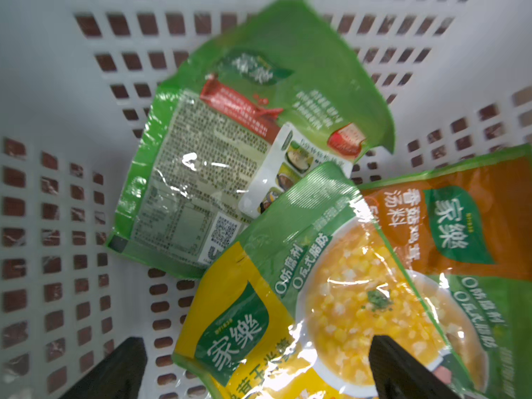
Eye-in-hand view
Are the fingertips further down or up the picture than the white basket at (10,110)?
In the picture, the fingertips appear further down.
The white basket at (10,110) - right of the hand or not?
no
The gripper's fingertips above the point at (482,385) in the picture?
Yes.
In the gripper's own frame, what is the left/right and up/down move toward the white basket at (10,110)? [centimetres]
The gripper should go 9.1 cm left and 8.0 cm up.
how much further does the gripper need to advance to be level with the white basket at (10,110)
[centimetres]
Still 3.1 cm.
